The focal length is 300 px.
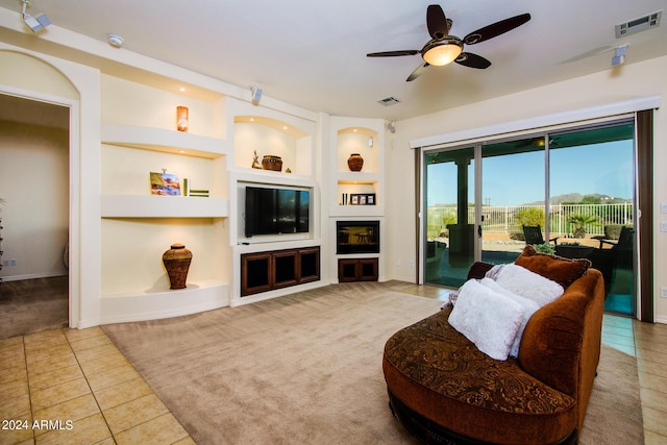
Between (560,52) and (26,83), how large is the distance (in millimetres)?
5497

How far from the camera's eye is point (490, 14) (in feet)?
8.76

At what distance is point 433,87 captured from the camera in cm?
415

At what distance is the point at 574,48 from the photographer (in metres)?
3.20

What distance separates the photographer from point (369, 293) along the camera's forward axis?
4703mm

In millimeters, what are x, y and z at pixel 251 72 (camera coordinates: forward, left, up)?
(3791, 1028, 1886)

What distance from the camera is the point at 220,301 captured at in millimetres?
4027

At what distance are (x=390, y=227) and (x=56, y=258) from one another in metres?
6.49

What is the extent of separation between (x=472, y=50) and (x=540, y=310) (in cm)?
295

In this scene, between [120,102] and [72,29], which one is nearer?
[72,29]

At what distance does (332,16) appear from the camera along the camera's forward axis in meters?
2.72

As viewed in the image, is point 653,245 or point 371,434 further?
point 653,245

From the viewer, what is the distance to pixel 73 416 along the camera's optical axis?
183cm

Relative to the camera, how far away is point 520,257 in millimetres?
2475

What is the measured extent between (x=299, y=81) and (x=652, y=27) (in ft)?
12.0

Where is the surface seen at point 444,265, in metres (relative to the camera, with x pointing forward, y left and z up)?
(5.49, -2.02, -0.78)

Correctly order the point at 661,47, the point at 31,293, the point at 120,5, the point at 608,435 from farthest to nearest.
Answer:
the point at 31,293, the point at 661,47, the point at 120,5, the point at 608,435

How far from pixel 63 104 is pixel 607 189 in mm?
6358

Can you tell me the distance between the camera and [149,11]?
266cm

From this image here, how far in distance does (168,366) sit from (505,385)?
2398 millimetres

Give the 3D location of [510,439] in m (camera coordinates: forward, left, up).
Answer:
(1.21, -0.71, -0.87)

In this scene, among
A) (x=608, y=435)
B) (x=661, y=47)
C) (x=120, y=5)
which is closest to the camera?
(x=608, y=435)

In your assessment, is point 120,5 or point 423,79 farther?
point 423,79
